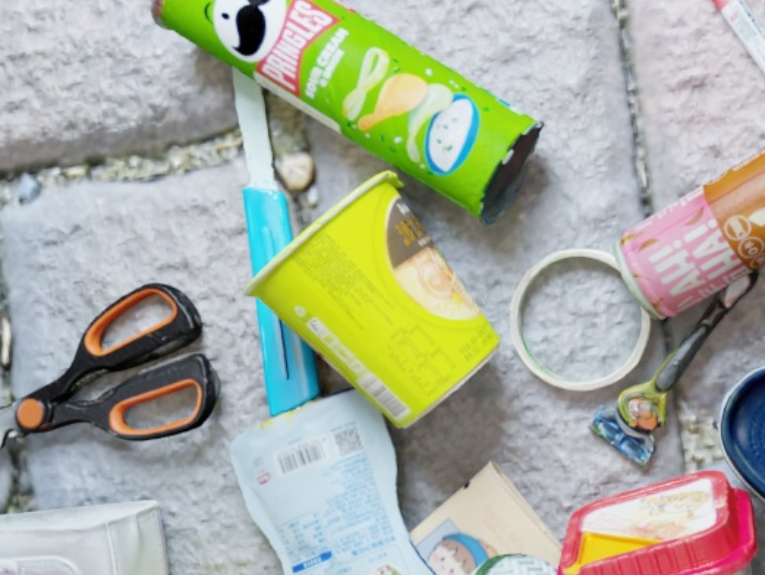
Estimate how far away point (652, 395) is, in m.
0.79
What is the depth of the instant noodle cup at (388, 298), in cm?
78.9
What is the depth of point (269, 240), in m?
0.83
